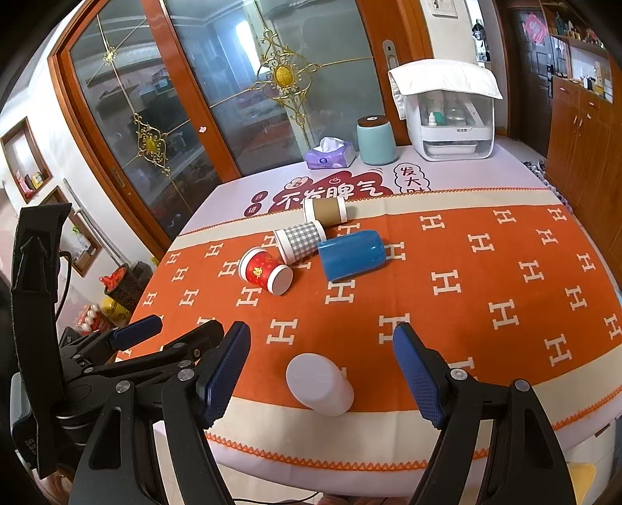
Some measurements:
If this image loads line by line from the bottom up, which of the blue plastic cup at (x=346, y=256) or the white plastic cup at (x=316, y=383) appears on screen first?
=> the white plastic cup
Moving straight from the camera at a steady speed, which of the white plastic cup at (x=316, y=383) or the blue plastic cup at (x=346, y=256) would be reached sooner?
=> the white plastic cup
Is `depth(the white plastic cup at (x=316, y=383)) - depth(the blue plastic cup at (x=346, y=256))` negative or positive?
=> negative
